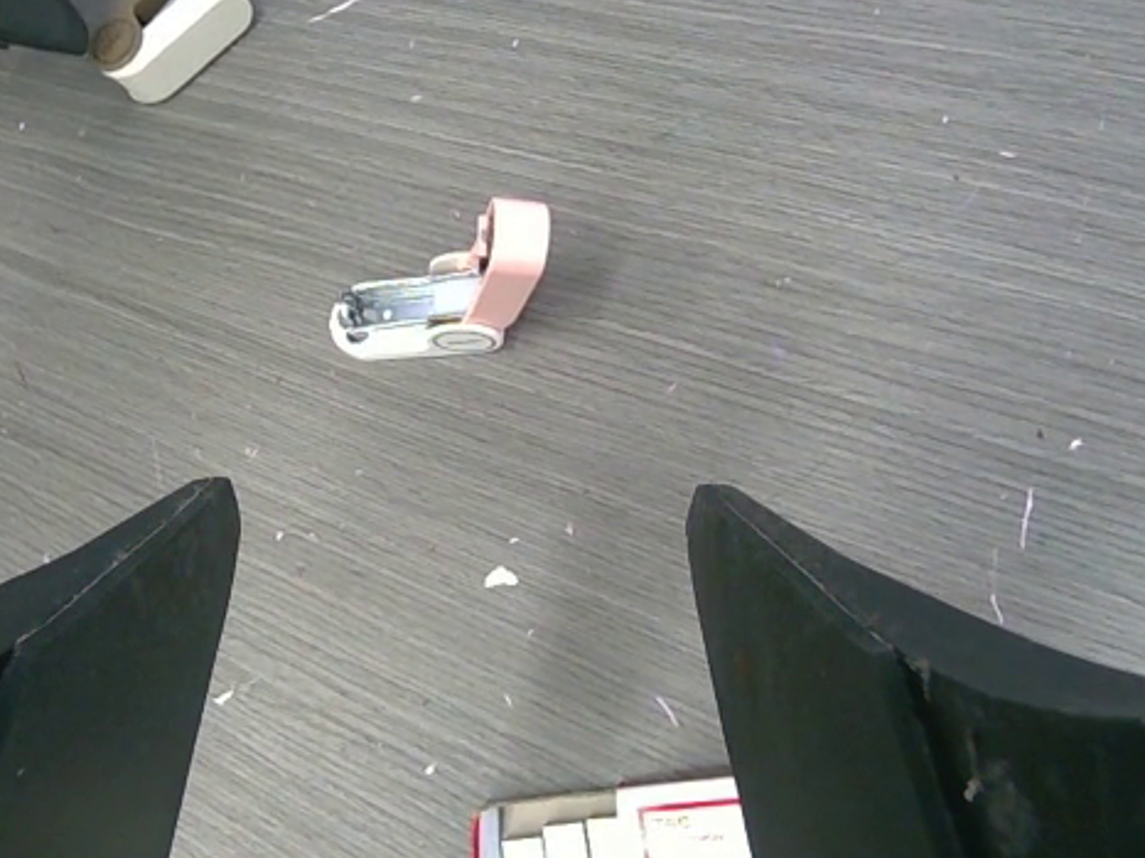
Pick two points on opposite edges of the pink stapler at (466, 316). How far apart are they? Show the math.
Real span ≈ 3.5 cm
Opposite edges: (433, 263), (487, 350)
Apparent span = sqrt((487 - 433)^2 + (350 - 263)^2) = 102 px
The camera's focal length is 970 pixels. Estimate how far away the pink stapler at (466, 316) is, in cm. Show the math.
Distance = focal length * real span / apparent span = 970 * 3.5 / 102 = 33.3 cm
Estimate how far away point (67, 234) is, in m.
0.410
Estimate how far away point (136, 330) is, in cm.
38.5
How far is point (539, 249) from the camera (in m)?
0.264
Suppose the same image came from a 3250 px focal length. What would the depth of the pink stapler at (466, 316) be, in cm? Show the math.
Distance = focal length * real span / apparent span = 3250 * 3.5 / 102 = 111.5 cm
